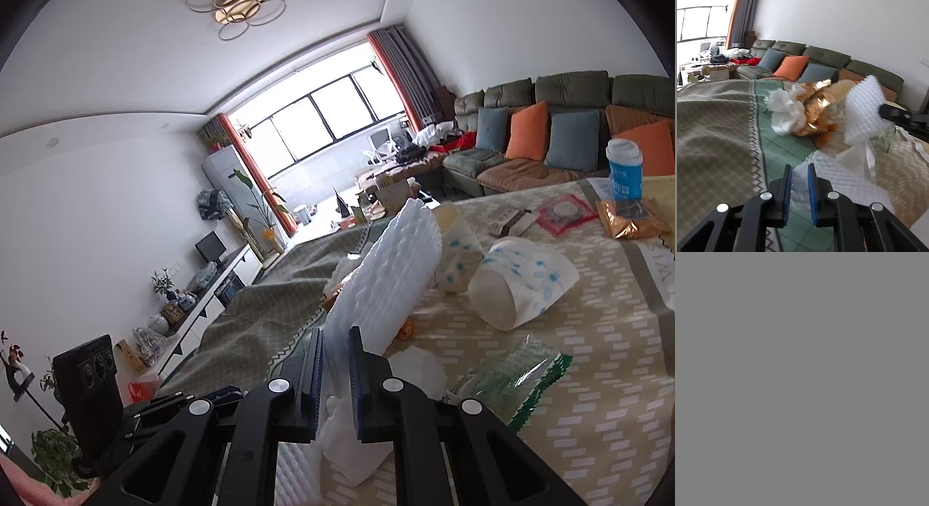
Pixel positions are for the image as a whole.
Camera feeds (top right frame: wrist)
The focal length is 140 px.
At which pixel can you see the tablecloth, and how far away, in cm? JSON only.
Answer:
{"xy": [691, 154], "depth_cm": 13.2}

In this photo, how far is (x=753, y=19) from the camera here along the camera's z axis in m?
2.811

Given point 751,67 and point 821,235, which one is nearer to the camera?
point 821,235

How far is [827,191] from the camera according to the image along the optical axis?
0.267 feet

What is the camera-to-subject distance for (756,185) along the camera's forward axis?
0.137 metres

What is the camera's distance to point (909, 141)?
12.28 inches

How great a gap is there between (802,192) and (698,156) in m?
0.129

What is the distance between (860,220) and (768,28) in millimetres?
3475

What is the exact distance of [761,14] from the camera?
102.98 inches

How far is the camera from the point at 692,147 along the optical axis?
0.140 m

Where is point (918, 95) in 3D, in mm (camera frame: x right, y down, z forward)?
(1364, -382, 1267)

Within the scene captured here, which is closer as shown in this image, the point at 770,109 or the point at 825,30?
the point at 770,109

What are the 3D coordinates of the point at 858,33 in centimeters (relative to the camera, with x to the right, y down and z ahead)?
(73.3, -124.5, 151.0)

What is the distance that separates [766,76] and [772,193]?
1874 mm

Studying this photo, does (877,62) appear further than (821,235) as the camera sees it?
Yes

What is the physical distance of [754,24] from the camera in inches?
112.28

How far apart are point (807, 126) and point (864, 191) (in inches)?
4.91

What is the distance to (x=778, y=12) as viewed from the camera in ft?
7.518
